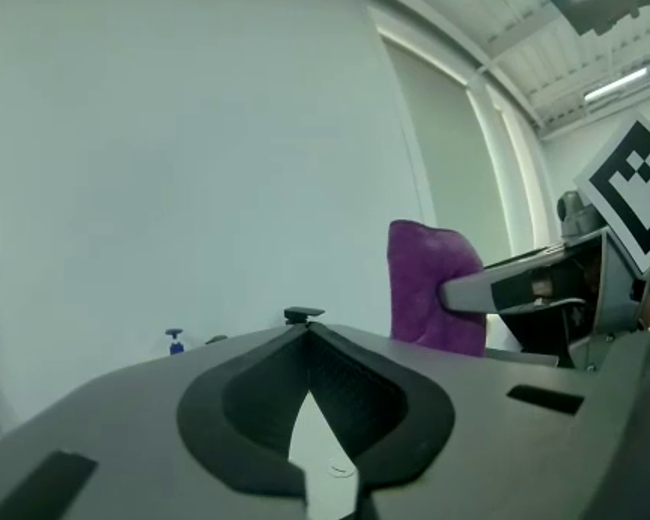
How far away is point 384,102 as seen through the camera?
84.8 cm

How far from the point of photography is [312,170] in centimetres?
65.3

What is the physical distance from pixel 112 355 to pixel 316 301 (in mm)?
537

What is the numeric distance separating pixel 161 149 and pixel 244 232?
308 millimetres

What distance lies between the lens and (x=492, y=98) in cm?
191.9

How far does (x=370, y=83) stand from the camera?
0.81 meters

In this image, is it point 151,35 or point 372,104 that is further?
point 372,104

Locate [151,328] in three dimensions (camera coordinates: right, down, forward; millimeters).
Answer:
(-390, 177, 443)

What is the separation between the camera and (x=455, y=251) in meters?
0.19

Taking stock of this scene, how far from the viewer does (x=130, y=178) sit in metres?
0.41

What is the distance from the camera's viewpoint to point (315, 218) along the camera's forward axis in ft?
2.15

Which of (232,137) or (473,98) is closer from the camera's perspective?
(232,137)

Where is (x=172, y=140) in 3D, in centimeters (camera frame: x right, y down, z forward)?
(-39.2, -29.4, 44.9)

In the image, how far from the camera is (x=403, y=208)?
85.1cm

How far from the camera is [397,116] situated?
2.900 ft

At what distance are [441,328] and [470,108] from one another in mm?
2592

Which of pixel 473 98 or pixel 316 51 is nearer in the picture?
pixel 316 51

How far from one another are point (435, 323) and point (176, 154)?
0.62 metres

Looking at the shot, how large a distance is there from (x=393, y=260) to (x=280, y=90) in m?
0.71

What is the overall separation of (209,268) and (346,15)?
1401mm

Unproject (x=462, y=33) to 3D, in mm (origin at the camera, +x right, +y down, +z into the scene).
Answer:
(1341, -1913, 1267)

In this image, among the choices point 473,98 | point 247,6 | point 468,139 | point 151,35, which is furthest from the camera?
point 473,98

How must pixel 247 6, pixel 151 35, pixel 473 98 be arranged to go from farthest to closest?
pixel 473 98 > pixel 247 6 > pixel 151 35
